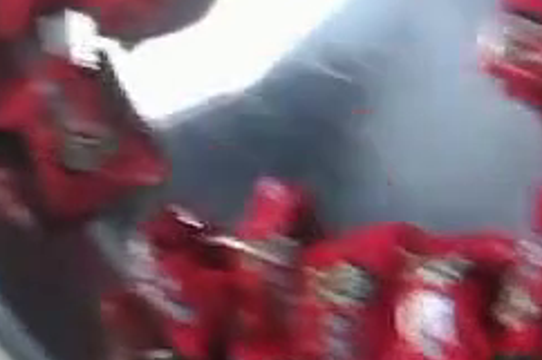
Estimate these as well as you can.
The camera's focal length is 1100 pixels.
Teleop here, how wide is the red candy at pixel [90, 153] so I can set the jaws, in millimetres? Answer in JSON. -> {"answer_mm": 34}
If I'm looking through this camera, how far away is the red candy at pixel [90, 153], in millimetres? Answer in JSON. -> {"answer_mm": 287}
